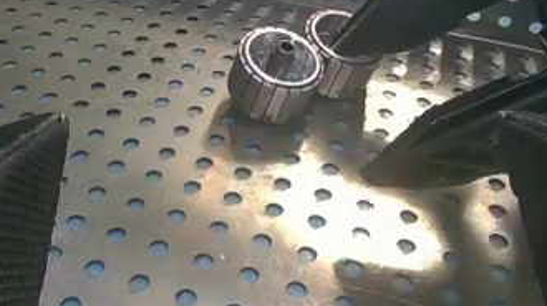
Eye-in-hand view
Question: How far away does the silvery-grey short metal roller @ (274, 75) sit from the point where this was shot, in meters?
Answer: Approx. 0.271 meters

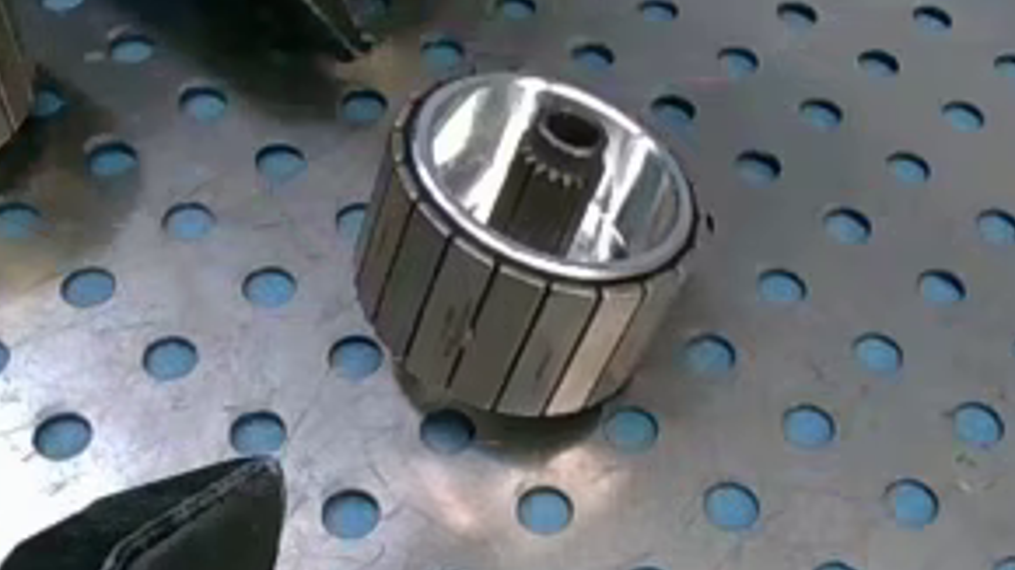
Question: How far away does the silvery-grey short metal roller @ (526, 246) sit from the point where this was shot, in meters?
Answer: Approx. 0.141 meters

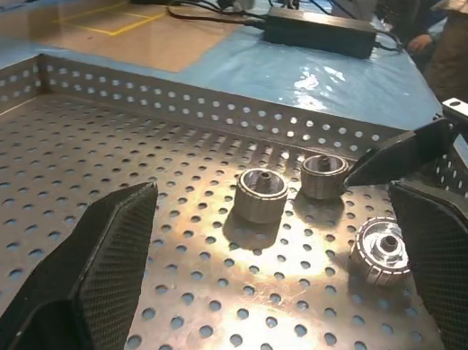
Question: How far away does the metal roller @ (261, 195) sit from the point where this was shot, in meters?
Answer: Approx. 0.225 meters

